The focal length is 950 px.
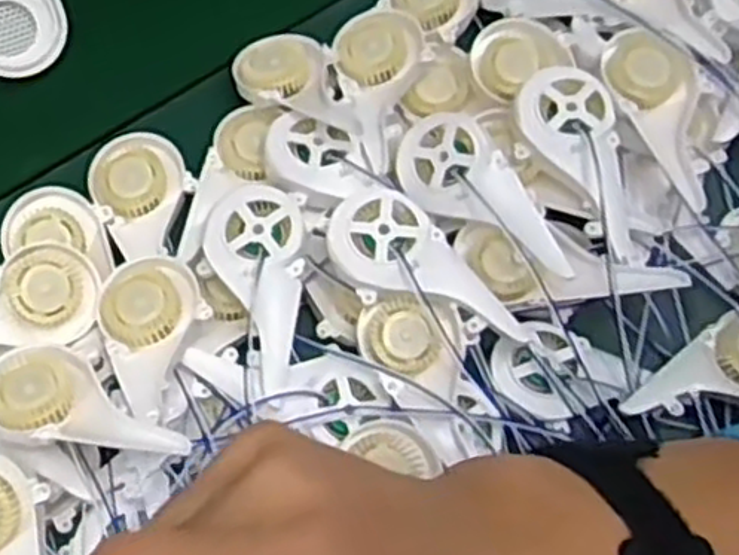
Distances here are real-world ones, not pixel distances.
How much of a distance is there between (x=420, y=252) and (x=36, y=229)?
0.170 metres

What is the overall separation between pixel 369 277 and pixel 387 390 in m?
0.048

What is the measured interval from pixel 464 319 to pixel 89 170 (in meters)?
0.182

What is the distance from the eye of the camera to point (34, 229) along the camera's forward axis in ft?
1.346

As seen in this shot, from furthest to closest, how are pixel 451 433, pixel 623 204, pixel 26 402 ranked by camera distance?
pixel 623 204, pixel 451 433, pixel 26 402

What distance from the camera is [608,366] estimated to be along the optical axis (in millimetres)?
426

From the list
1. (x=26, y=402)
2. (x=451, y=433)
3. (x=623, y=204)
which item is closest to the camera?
(x=26, y=402)

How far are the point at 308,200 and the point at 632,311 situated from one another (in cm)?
15.4

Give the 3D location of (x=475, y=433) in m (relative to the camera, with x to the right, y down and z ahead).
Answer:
(0.043, 0.064, 0.395)

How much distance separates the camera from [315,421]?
0.388 metres

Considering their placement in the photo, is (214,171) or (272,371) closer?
(272,371)

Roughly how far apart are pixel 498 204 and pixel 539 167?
37mm

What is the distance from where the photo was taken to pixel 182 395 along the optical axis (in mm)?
387

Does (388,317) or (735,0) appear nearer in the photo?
(388,317)

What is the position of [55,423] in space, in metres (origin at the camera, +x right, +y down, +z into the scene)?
(-0.122, 0.057, 0.359)

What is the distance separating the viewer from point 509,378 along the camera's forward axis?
41.6 cm

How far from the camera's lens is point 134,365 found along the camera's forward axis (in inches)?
14.92

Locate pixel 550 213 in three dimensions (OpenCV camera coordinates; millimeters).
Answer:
(80, -28, 435)

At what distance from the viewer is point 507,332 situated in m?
0.403

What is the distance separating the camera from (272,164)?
0.423 meters

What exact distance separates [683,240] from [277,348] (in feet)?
0.641

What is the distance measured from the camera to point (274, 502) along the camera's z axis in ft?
0.692

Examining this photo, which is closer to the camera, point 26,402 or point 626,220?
point 26,402
